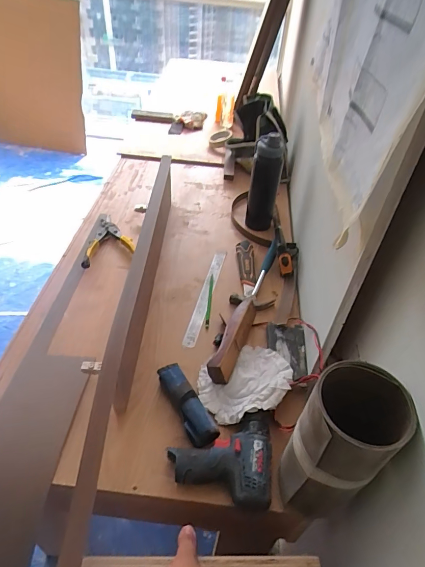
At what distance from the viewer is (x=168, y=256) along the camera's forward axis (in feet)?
3.278

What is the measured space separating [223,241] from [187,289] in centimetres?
20.0

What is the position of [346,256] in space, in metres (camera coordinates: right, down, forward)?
(0.303, -0.062, 0.852)

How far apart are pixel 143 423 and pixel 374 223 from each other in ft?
1.653

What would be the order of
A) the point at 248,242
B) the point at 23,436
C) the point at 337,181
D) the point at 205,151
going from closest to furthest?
1. the point at 337,181
2. the point at 23,436
3. the point at 248,242
4. the point at 205,151

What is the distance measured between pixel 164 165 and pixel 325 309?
0.573m

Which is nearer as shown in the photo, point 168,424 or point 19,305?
point 168,424

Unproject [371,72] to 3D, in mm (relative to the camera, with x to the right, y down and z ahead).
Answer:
(226, -300, 536)

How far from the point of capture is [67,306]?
84.4cm

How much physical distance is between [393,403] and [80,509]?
1.345 ft

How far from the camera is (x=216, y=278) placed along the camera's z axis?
37.46 inches

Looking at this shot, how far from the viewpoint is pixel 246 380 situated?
28.16 inches

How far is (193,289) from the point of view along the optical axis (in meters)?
0.934

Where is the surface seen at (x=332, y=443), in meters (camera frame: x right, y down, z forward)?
(0.134, 0.178, 0.420)

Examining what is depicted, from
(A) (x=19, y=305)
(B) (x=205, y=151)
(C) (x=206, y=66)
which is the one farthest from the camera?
(C) (x=206, y=66)

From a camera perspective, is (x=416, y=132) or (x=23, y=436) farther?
(x=23, y=436)

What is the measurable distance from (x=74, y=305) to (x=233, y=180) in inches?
28.74

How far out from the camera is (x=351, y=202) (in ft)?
1.732

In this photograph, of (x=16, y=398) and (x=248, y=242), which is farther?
(x=248, y=242)

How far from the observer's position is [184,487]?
59.6 cm

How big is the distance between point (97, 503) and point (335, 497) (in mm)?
381

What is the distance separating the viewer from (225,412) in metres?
0.679

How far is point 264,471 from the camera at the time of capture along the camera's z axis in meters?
0.581
